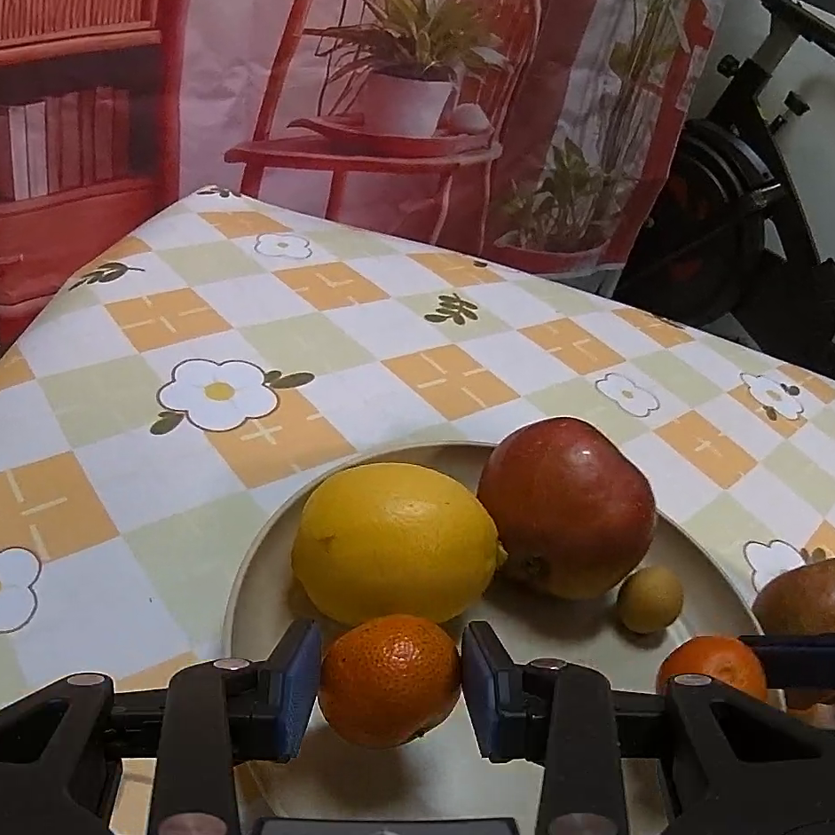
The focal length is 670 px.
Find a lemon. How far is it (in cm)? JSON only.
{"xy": [388, 537], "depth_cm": 19.0}
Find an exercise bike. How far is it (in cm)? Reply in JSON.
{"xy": [703, 264], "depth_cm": 128.8}
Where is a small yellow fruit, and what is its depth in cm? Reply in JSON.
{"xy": [649, 601], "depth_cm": 23.0}
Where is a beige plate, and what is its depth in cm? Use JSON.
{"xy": [437, 777], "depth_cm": 18.4}
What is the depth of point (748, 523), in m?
0.315
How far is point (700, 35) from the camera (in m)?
0.960
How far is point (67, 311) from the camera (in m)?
0.329
